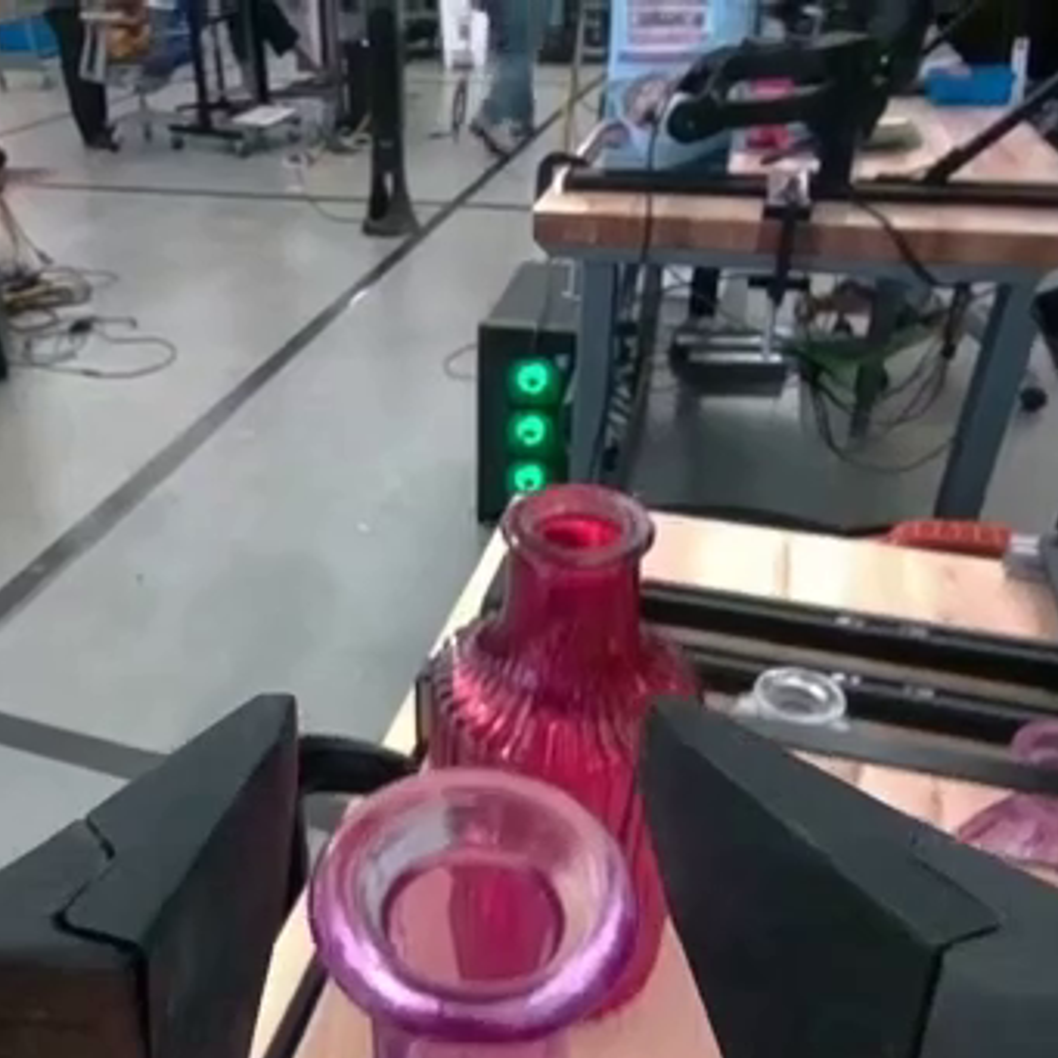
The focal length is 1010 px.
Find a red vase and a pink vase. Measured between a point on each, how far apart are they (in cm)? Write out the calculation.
Red vase: at (547, 677), depth: about 20.3 cm
Pink vase: at (470, 836), depth: about 10.9 cm
Difference across the image: about 2.4 cm
Depth difference = 20.3 - 10.9 = 9.4 cm
Straight-line distance = sqrt(difference across the image^2 + depth difference^2) = sqrt(2.4^2 + 9.4^2) = 9.7 cm
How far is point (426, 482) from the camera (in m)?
2.578
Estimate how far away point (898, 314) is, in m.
2.450
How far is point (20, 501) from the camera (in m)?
2.573
